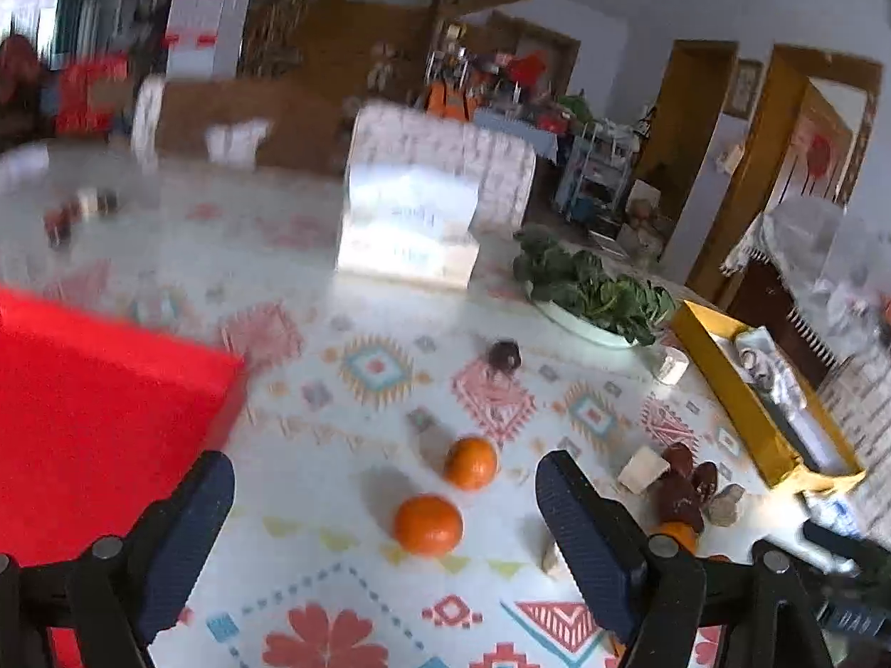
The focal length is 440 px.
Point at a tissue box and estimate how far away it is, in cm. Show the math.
Pixel: (381, 249)
Endpoints: (340, 240), (474, 262)
Size in pixels = sqrt((474 - 340)**2 + (262 - 240)**2) = 136 px
Real size ~ 13.2 cm
Distance = focal length * real size / size in pixels = 440 * 13.2 / 136 = 42.7 cm
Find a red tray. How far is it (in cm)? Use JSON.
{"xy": [38, 426], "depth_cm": 19.2}
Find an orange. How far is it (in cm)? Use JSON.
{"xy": [429, 526], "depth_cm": 18.7}
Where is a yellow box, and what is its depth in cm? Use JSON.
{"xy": [714, 361], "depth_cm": 40.9}
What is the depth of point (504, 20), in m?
3.460
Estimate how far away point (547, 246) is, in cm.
47.2
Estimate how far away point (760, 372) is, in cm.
43.9
